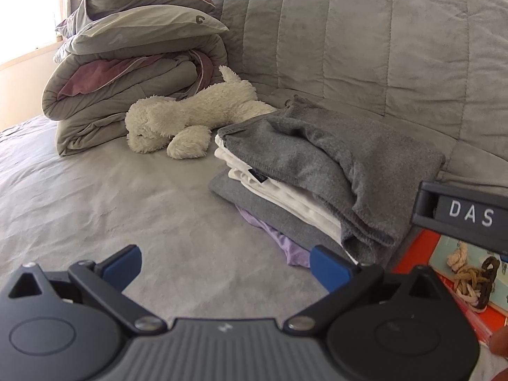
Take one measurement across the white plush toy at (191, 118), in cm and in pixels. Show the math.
Real size ≈ 29.0 cm
Opposite edges: (129, 145), (255, 92)
Apparent size = √((255 - 129)² + (145 - 92)²) = 137 px
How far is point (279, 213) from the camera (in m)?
0.282
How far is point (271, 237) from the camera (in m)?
0.296
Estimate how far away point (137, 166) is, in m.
0.470
